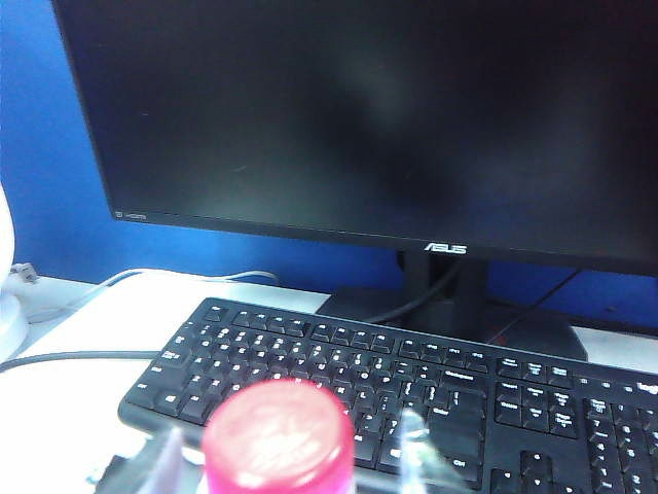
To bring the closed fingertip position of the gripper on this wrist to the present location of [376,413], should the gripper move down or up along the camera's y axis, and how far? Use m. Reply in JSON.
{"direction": "down", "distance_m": 0.092}

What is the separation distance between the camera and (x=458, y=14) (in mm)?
283

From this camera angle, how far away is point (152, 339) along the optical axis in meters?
0.49

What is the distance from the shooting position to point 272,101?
0.34m

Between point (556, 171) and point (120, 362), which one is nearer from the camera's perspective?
point (556, 171)

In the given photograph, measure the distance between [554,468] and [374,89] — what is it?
0.28 metres

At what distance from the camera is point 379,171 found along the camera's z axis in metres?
0.34

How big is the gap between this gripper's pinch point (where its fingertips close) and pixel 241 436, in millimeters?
10

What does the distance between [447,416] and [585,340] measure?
0.21 metres

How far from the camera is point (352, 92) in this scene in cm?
32.3

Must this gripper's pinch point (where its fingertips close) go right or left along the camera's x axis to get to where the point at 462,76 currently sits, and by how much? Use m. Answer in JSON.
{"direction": "right", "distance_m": 0.090}

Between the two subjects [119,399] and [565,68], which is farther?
[119,399]

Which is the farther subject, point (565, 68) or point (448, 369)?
point (448, 369)

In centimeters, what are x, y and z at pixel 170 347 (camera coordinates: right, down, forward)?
(-15.2, 9.4, 43.3)

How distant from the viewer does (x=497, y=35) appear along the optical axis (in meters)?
0.28

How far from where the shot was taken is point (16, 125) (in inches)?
23.94

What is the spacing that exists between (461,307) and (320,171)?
0.18m

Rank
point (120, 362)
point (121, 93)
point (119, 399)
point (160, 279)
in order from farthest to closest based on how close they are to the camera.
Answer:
point (160, 279) → point (120, 362) → point (119, 399) → point (121, 93)

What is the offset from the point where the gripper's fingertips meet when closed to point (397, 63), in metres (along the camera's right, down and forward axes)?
(0.050, -0.156, 0.209)

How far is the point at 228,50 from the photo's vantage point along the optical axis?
1.094 ft

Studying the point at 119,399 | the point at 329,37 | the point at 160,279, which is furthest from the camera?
the point at 160,279

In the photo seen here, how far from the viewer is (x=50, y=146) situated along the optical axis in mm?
605

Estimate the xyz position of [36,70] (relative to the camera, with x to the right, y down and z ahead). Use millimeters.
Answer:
(-358, -210, 561)

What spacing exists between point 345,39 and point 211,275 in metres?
0.40

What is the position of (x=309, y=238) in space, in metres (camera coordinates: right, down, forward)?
(-0.021, -0.006, 0.391)

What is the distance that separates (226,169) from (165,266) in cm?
30.8

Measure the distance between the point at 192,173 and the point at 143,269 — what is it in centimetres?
31.0
